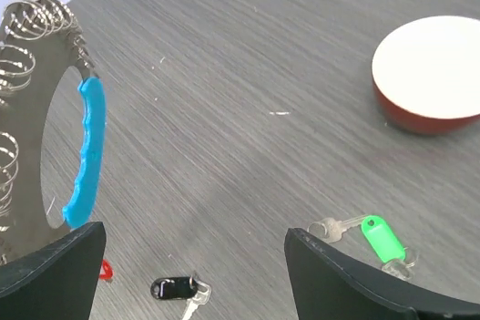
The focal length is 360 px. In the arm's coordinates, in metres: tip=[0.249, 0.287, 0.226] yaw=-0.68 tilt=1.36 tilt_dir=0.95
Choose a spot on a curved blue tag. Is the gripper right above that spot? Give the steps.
Curved blue tag: at (76, 211)
Spot straight below the gripper: (247, 313)
Offset right in the picture ≈ -0.089 m
Offset up in the picture ≈ 0.040 m
Picture right, in the arm's axes = (cos(yaw), sin(yaw)) = (cos(-0.68), sin(-0.68)) = (0.778, -0.629)
Picture up, in the arm's axes = (-sin(yaw), cos(yaw)) = (0.629, 0.778)
Move = offset right * picture right + offset up * picture up = -0.089 * (0.778, -0.629) + 0.040 * (0.629, 0.778) = (-0.044, 0.087) m
Goal = tip + move = (0.249, 0.287) + (-0.044, 0.087) = (0.205, 0.374) m
Distance to move = sqrt((-0.044)^2 + 0.087^2) = 0.097 m
Lined up (within 0.02 m)? 0.097 >= 0.02, so no
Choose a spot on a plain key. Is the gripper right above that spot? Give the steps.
Plain key: at (328, 229)
Spot straight below the gripper: (247, 313)
Offset right in the picture ≈ 0.082 m
Offset up in the picture ≈ 0.074 m
Picture right, in the arm's axes = (cos(yaw), sin(yaw)) = (cos(-0.68), sin(-0.68)) = (0.778, -0.629)
Picture up, in the arm's axes = (-sin(yaw), cos(yaw)) = (0.629, 0.778)
Move = offset right * picture right + offset up * picture up = 0.082 * (0.778, -0.629) + 0.074 * (0.629, 0.778) = (0.110, 0.006) m
Goal = tip + move = (0.249, 0.287) + (0.110, 0.006) = (0.359, 0.293) m
Distance to move = sqrt(0.110^2 + 0.006^2) = 0.110 m
Lined up (within 0.02 m)? 0.110 >= 0.02, so no
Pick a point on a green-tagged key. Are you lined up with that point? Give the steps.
Green-tagged key: at (376, 230)
Spot straight below the gripper: (247, 313)
Offset right in the picture ≈ 0.122 m
Offset up in the picture ≈ 0.068 m
Picture right, in the arm's axes = (cos(yaw), sin(yaw)) = (cos(-0.68), sin(-0.68)) = (0.778, -0.629)
Picture up, in the arm's axes = (-sin(yaw), cos(yaw)) = (0.629, 0.778)
Move = offset right * picture right + offset up * picture up = 0.122 * (0.778, -0.629) + 0.068 * (0.629, 0.778) = (0.138, -0.024) m
Goal = tip + move = (0.249, 0.287) + (0.138, -0.024) = (0.387, 0.263) m
Distance to move = sqrt(0.138^2 + (-0.024)^2) = 0.140 m
Lined up (within 0.02 m)? 0.140 >= 0.02, so no
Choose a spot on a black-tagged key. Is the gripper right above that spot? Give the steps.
Black-tagged key: at (174, 288)
Spot straight below the gripper: (247, 313)
Offset right in the picture ≈ -0.070 m
Offset up in the picture ≈ 0.024 m
Picture right, in the arm's axes = (cos(yaw), sin(yaw)) = (cos(-0.68), sin(-0.68)) = (0.778, -0.629)
Picture up, in the arm's axes = (-sin(yaw), cos(yaw)) = (0.629, 0.778)
Move = offset right * picture right + offset up * picture up = -0.070 * (0.778, -0.629) + 0.024 * (0.629, 0.778) = (-0.039, 0.063) m
Goal = tip + move = (0.249, 0.287) + (-0.039, 0.063) = (0.210, 0.350) m
Distance to move = sqrt((-0.039)^2 + 0.063^2) = 0.074 m
Lined up (within 0.02 m)? 0.074 >= 0.02, so no
